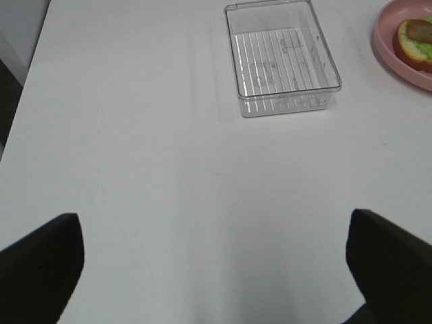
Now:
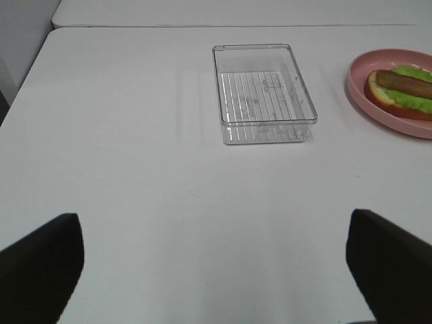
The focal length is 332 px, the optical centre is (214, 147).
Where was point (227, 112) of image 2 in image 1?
[244, 80]
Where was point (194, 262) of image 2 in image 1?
[219, 243]
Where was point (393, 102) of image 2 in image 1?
[425, 57]
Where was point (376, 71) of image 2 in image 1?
[406, 22]
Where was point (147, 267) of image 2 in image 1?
[175, 250]
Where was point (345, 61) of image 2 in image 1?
[372, 9]
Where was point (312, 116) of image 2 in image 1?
[336, 83]
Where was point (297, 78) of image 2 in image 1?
[318, 38]
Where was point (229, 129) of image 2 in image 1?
[247, 103]
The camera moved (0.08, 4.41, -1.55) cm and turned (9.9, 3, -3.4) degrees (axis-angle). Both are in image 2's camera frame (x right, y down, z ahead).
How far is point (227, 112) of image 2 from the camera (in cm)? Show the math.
Same point in image 1: (244, 80)
Lens distortion: small
With the camera's turn undone = (244, 80) rotated by (-9.9, -3, 3.4) degrees = (228, 140)
Disparity in y = 140 - 112 = 28 px
Pixels from centre = 140 - 147 = -7 px
Depth = (focal length × move down - pixels from centre × move ahead) / disparity = (332 × 4.41 - (-7) × (-1.55)) / 28 = (1464.12 - 10.85) / 28 = 1453.27 / 28 = 51.9 cm
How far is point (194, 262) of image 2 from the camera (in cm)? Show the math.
Same point in image 1: (219, 243)
Lens distortion: small
With the camera's turn undone = (219, 243) rotated by (-9.9, -3, 3.4) degrees = (193, 309)
Disparity in y = 309 - 262 = 47 px
Pixels from centre = 309 - 147 = 162 px
Depth = (focal length × move down - pixels from centre × move ahead) / disparity = (332 × 4.41 - 162 × (-1.55)) / 47 = (1464.12 - (-251.1)) / 47 = 1715.22 / 47 = 36.5 cm
